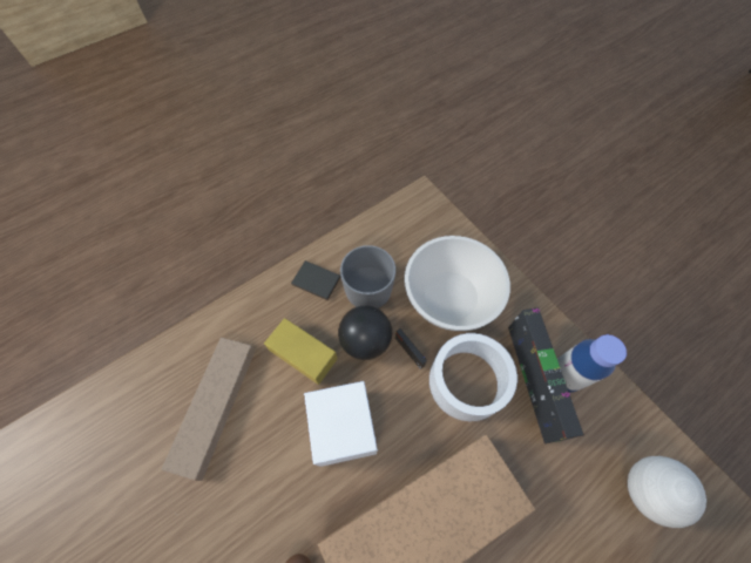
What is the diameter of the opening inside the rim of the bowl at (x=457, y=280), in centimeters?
12.2

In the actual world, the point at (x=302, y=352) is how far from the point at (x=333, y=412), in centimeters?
9.0

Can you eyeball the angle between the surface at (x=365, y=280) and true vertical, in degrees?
90

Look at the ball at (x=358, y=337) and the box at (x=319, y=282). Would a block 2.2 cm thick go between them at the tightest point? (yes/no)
yes

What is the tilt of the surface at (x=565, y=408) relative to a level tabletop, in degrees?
1

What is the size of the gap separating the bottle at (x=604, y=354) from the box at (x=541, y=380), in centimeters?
1.3

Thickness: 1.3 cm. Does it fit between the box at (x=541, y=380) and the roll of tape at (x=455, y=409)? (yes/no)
yes

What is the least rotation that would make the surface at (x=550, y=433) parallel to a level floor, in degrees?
90

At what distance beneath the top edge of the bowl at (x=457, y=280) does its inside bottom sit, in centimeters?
4.6

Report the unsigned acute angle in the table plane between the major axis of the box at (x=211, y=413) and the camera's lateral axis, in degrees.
75

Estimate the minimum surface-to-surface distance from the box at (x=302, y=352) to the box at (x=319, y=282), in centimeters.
5.4

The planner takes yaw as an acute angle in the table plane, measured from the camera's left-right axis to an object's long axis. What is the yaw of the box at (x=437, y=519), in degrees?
30

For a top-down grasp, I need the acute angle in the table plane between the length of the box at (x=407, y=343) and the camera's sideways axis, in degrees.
53

